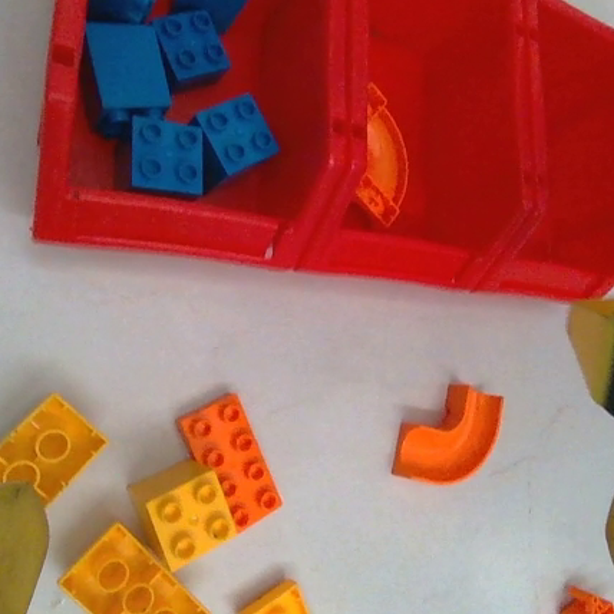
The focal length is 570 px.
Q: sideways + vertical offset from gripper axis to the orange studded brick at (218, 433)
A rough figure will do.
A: 0.05 m left, 0.11 m down
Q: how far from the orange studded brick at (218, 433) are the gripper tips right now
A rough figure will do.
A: around 0.19 m
